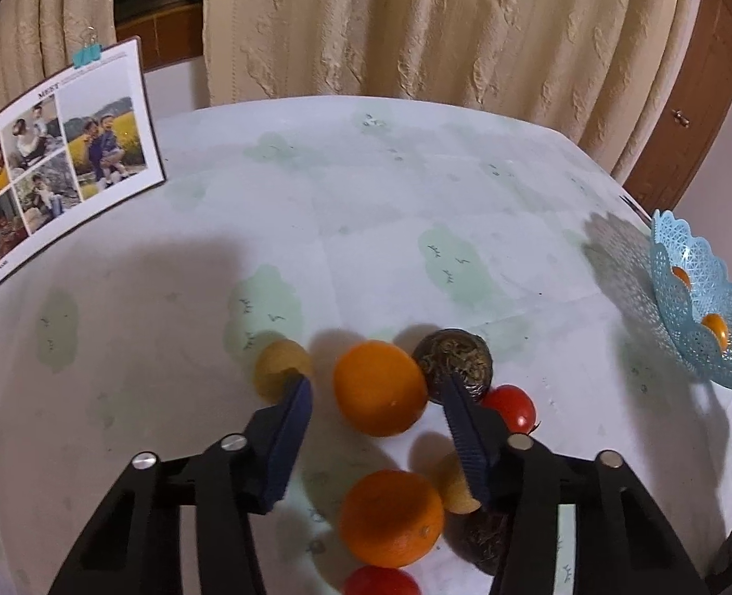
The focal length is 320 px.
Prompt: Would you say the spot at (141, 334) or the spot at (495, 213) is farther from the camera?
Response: The spot at (495, 213) is deeper.

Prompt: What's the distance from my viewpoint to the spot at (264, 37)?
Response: About 0.391 m from the camera.

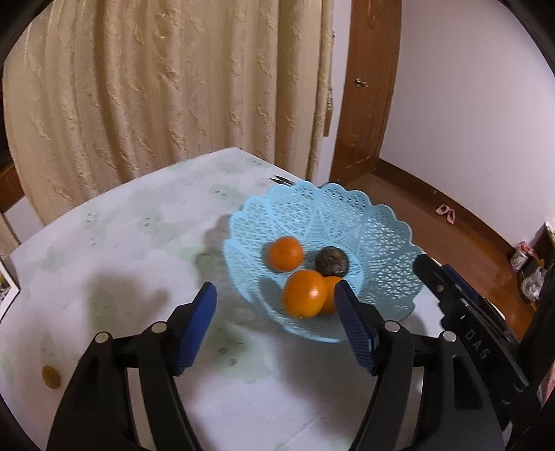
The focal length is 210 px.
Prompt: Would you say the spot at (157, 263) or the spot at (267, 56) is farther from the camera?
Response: The spot at (267, 56) is deeper.

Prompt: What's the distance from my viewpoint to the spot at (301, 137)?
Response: About 0.870 m from the camera.

